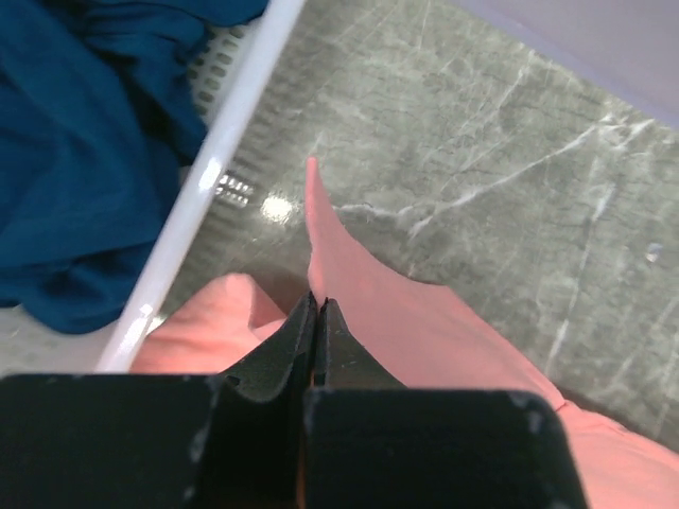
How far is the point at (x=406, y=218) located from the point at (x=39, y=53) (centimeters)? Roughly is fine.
Approximately 23 centimeters
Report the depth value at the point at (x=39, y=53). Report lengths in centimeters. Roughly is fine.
Approximately 18 centimeters
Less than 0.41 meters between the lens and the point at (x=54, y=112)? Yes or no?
Yes
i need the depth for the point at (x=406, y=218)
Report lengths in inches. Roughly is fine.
Approximately 12 inches
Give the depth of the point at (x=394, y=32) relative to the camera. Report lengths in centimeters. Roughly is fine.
Approximately 29 centimeters
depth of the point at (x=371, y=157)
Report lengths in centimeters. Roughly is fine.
Approximately 30 centimeters
